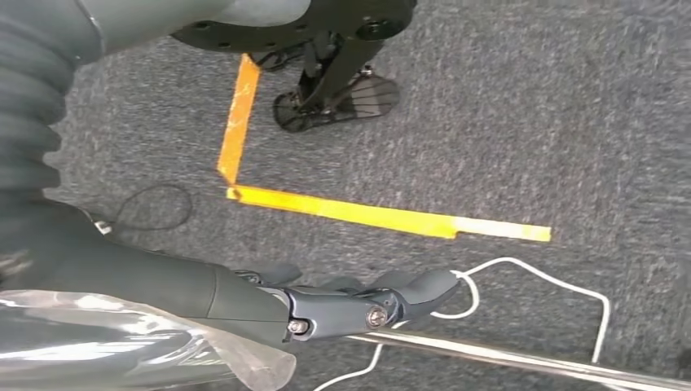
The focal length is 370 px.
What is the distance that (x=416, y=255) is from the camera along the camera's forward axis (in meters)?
0.426

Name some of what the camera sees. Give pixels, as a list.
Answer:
- white cable [543,275]
